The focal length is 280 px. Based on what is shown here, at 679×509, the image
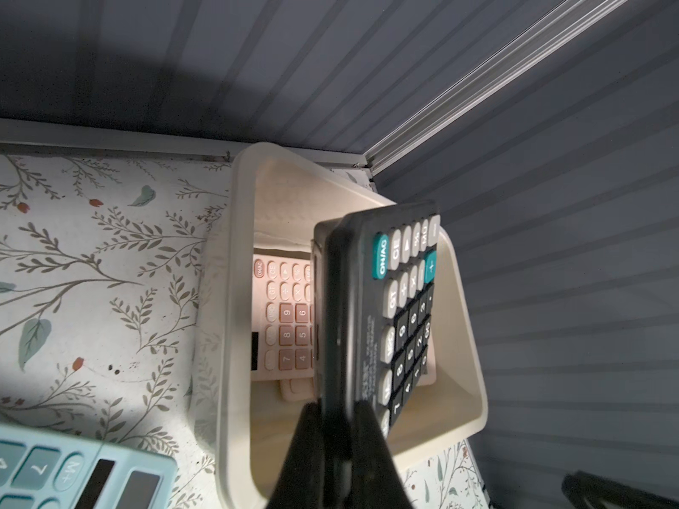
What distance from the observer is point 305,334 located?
299mm

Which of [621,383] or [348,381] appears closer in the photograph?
[348,381]

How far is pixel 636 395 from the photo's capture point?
0.419 m

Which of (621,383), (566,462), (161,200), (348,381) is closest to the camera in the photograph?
(348,381)

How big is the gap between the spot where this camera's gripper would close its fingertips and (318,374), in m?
0.021

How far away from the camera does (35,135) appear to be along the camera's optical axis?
0.233 metres

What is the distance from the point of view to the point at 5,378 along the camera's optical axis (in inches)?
7.12

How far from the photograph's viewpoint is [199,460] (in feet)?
0.782

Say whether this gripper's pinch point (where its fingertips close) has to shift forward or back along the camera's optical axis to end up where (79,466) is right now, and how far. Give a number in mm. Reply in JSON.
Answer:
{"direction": "forward", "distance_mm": 78}

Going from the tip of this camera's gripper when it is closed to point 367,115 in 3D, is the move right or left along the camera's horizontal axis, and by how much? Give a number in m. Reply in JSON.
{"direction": "right", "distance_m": 0.046}

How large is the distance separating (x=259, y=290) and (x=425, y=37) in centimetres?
33.2

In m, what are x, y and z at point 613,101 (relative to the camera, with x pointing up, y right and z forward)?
(0.188, 0.358, 0.382)

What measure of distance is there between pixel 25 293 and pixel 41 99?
0.154 m

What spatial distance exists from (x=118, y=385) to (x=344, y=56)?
0.364 metres

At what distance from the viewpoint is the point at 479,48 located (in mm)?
394

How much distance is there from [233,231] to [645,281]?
1.727 ft

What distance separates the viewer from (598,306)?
1.406ft

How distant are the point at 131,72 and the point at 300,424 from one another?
30.1 centimetres

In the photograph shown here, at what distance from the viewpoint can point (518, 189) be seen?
0.467m

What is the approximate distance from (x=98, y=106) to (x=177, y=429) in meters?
0.281

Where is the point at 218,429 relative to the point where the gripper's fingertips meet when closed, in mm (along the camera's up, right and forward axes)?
(-27, -55, 38)

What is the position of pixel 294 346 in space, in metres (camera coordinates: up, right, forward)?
(-0.088, -0.046, 0.288)

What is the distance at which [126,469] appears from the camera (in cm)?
18.8

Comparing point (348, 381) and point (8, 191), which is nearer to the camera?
point (348, 381)

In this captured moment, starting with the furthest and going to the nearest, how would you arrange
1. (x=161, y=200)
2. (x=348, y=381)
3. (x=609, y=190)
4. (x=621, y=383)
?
1. (x=621, y=383)
2. (x=609, y=190)
3. (x=161, y=200)
4. (x=348, y=381)

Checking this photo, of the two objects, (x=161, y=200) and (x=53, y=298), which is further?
(x=161, y=200)

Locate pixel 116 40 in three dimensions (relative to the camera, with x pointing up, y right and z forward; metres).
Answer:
(0.153, -0.170, 0.213)
